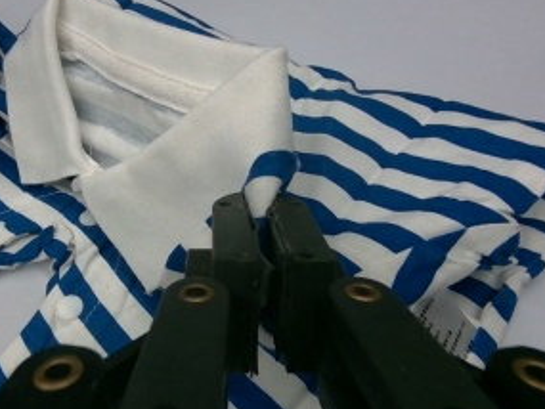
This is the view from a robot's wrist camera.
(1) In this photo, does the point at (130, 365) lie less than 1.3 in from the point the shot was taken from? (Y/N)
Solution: N
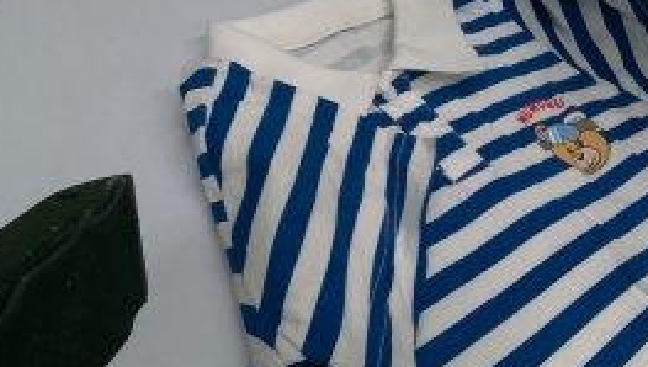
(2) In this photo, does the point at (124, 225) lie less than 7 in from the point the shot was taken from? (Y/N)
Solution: Y
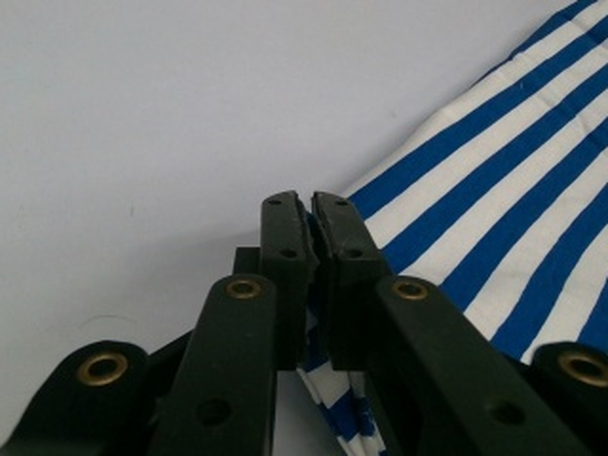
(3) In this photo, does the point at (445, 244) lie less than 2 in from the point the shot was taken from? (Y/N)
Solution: N
